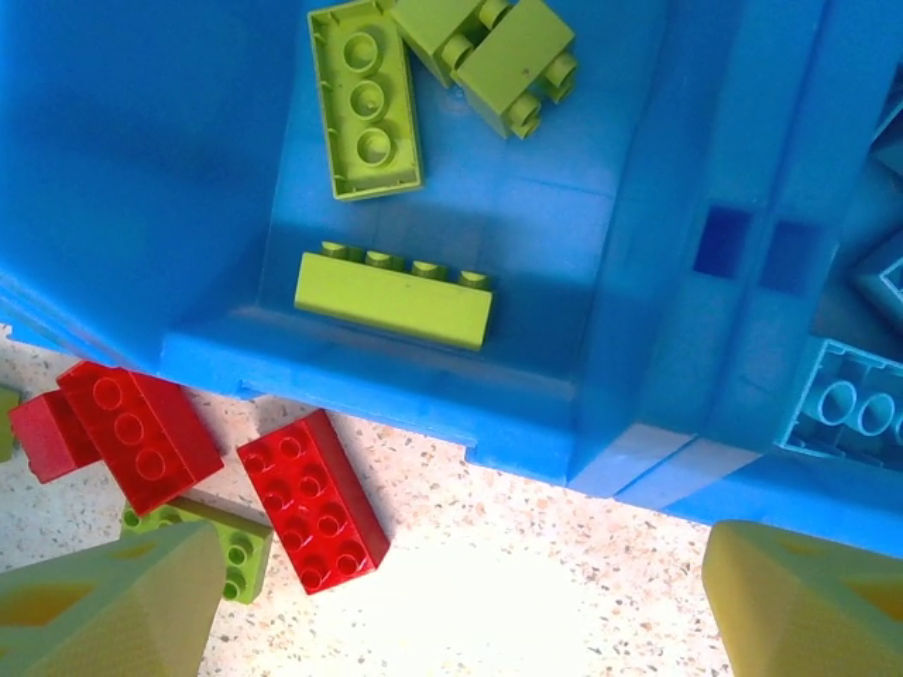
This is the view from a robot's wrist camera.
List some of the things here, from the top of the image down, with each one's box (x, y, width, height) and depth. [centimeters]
green toy brick: [309, 0, 113, 200], 19.0 cm
blue plastic bin: [0, 0, 903, 554], 10.0 cm
green toy brick: [452, 0, 125, 138], 16.2 cm
green toy brick: [295, 243, 197, 107], 17.7 cm
light blue toy brick: [776, 338, 127, 132], 15.3 cm
red toy brick: [58, 362, 165, 153], 21.1 cm
green toy brick: [0, 386, 21, 77], 23.7 cm
red toy brick: [10, 391, 90, 93], 20.7 cm
red toy brick: [238, 410, 151, 184], 20.4 cm
green toy brick: [121, 496, 151, 108], 22.3 cm

